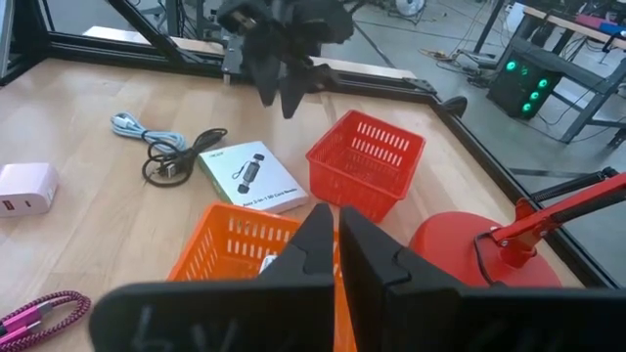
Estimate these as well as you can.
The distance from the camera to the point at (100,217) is 307 mm.
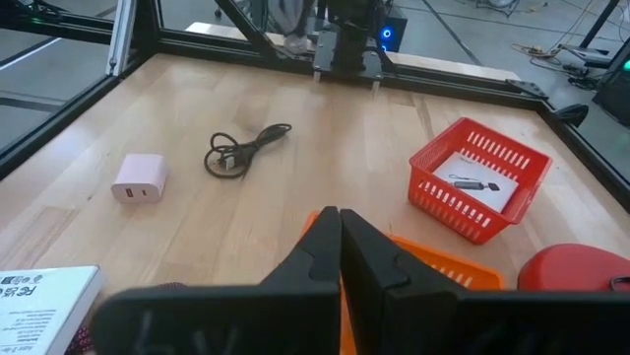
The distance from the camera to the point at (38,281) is 227 mm.
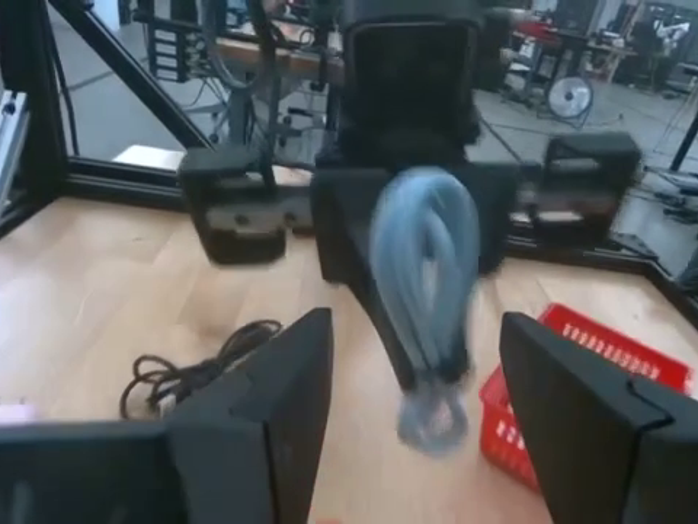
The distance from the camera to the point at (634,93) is 4356 mm.
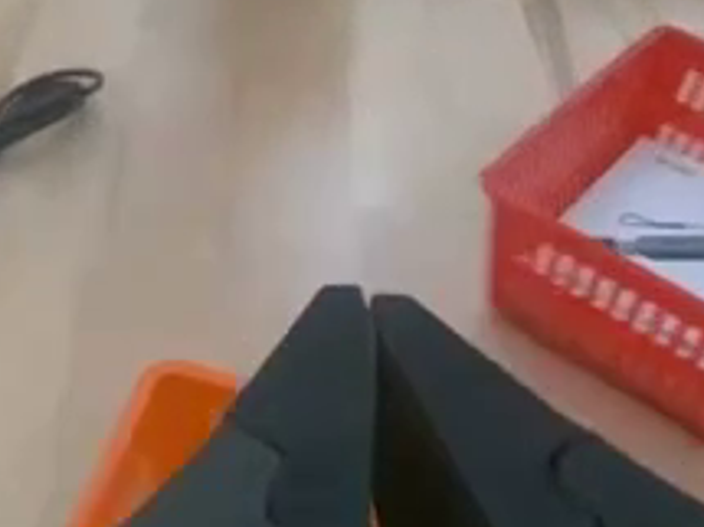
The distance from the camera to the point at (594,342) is 357 mm.
